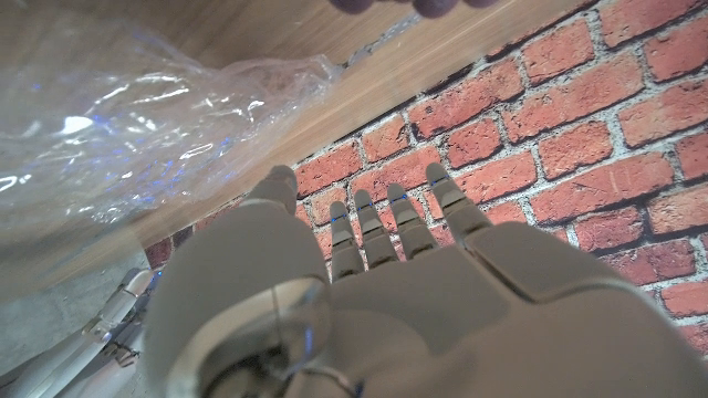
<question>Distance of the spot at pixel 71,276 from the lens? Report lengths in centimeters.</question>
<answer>58.0</answer>
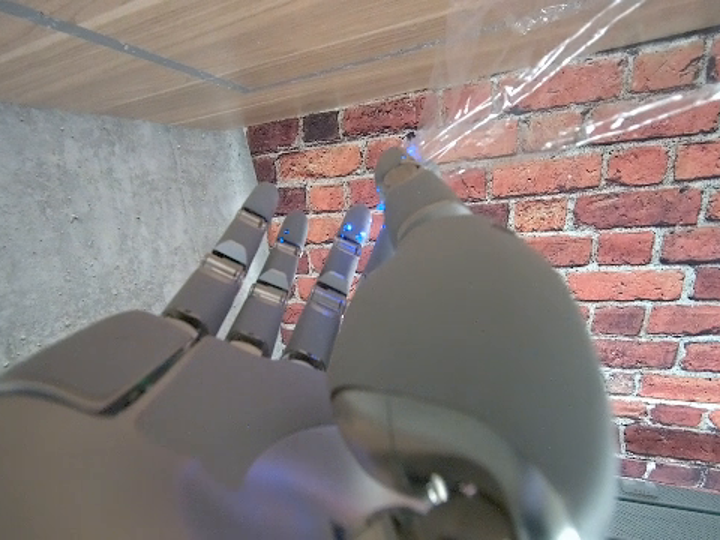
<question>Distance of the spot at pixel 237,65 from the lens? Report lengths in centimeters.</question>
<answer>38.7</answer>
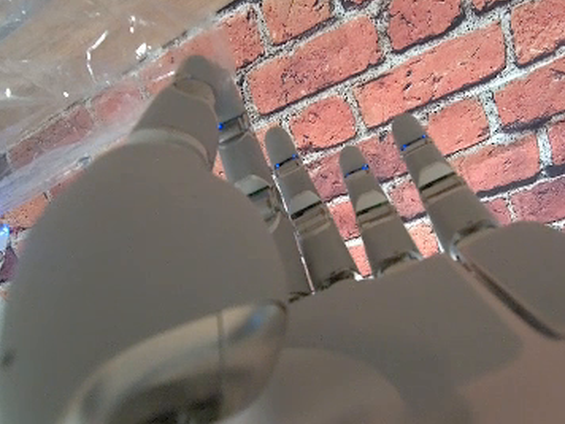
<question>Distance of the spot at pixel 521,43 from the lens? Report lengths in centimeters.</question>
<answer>39.6</answer>
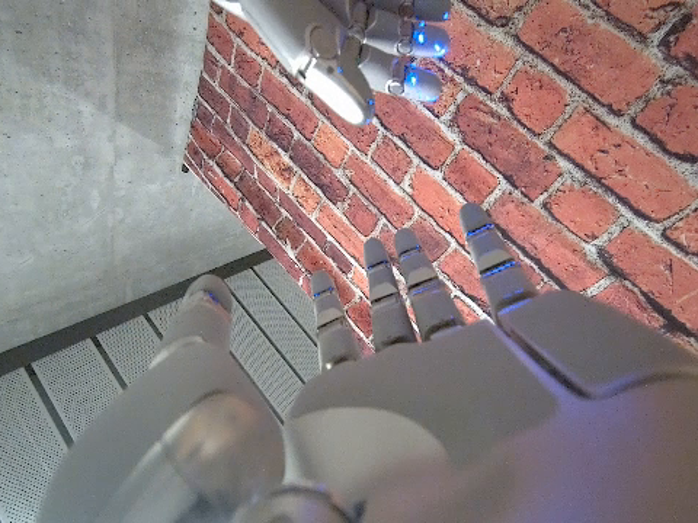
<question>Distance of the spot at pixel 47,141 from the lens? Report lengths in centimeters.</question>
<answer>81.5</answer>
